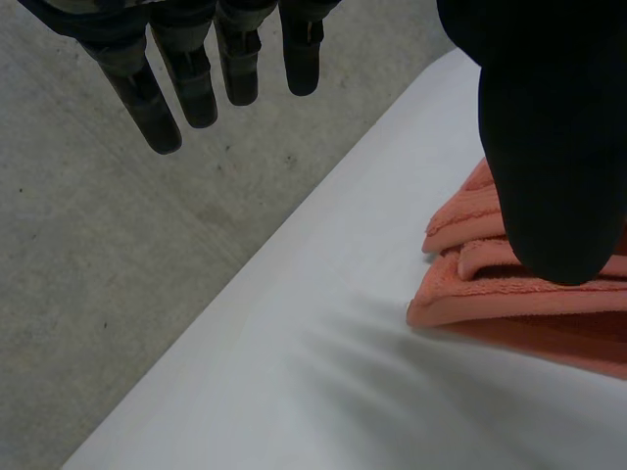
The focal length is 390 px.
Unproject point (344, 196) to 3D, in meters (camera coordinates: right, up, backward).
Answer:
(0.045, 0.063, -0.583)

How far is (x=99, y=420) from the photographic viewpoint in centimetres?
58.6

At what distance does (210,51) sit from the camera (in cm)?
65.9

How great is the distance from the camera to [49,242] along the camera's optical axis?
21.90 inches

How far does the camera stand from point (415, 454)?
0.193 metres

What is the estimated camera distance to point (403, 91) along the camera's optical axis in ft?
2.806

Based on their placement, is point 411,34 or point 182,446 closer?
point 182,446

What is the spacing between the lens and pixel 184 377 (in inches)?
19.12

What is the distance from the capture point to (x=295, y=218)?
2.242 feet

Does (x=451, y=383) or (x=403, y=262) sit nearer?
(x=451, y=383)

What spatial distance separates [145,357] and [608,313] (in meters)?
0.618

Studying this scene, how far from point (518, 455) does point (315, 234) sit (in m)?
0.399

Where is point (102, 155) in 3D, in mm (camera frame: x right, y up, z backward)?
(-326, 128, -588)

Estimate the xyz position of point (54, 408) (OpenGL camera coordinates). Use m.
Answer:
(-0.382, -0.251, -0.559)

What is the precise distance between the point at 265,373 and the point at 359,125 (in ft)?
1.946

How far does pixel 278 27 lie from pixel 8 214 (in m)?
0.546

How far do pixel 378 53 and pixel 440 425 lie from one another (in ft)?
2.633

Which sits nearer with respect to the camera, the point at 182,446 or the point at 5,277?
the point at 182,446

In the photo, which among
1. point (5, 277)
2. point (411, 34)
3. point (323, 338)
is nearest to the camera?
point (323, 338)

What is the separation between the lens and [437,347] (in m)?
0.237

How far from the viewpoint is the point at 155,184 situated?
0.622 m

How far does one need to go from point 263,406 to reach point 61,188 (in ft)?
1.529

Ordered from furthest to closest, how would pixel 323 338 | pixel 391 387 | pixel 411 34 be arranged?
pixel 411 34 → pixel 323 338 → pixel 391 387
